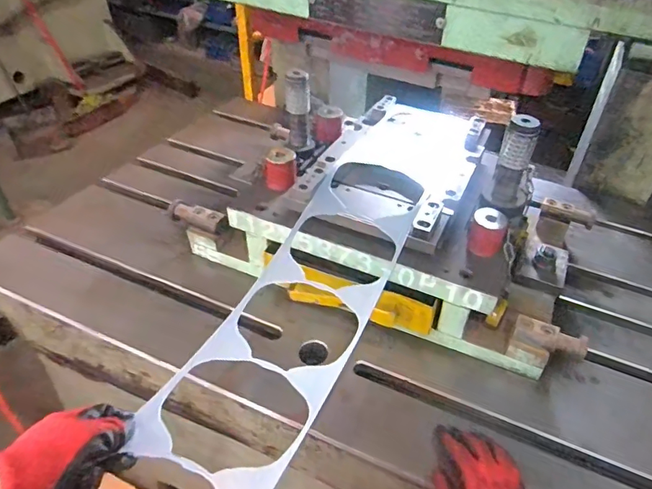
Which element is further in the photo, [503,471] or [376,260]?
[376,260]

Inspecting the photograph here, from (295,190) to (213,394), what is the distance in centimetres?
31.0

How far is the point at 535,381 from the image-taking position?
0.70 metres

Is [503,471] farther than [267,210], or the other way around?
[267,210]

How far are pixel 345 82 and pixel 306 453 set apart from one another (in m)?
1.08

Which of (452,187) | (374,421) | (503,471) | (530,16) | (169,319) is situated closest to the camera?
(530,16)

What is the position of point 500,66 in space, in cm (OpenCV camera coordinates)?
(19.4, -19.7, 50.0)

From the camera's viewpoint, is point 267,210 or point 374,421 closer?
point 374,421

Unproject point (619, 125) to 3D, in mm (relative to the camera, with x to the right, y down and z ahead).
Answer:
(633, -256, 946)

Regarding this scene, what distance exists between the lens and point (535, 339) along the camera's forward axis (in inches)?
26.09

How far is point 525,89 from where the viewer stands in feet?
1.71

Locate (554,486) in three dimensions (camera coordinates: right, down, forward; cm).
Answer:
(31.2, 32.8, 61.8)

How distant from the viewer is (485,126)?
2.854 feet

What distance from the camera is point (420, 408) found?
2.098 feet

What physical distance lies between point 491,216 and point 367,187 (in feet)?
0.64

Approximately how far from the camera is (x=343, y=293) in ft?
2.00

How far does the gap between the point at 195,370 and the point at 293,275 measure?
20.0cm

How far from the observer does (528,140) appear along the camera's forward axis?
656 millimetres

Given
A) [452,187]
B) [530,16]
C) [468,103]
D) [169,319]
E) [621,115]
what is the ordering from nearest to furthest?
[530,16] < [452,187] < [169,319] < [621,115] < [468,103]

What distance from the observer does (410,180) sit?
0.74 metres

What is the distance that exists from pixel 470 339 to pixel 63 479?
0.58 m

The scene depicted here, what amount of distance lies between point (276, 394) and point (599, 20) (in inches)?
22.48

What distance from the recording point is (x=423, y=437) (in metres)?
0.62
